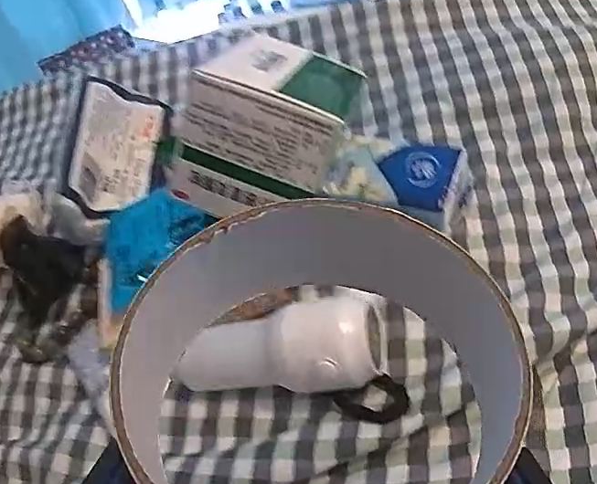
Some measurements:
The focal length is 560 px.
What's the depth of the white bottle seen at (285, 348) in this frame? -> ~0.241 m.
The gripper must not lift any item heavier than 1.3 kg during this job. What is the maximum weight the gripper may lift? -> 1.3 kg
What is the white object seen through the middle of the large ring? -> A white bottle
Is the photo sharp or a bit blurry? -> A bit blurry
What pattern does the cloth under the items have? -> Checkered
